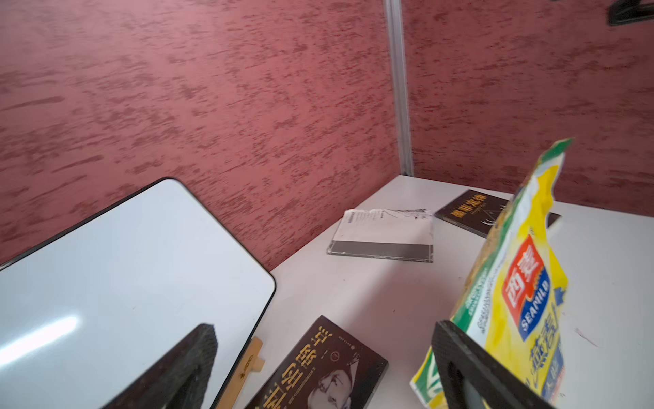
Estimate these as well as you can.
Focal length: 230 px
Query: How far back from the lens is the surface at (541,60), in inches? Round it. Answer in a sentence.
Result: The camera is 21 inches from the surface at (541,60).
Query: please estimate depth for the surface at (179,149)
Measure in inches. Round it. Tell me briefly.
Result: About 18 inches.
Query: Need depth of the surface at (114,84) from the camera. Measure in inches. Round it. Tell me briefly.
Result: Maybe 15 inches.
Query: Is the distance from the camera to the surface at (202,200) greater than the distance to the surface at (337,17)? Answer yes or no.
Result: No
Query: Are the camera and the surface at (307,332) less than 40 inches apart? Answer yes or no.
Result: Yes
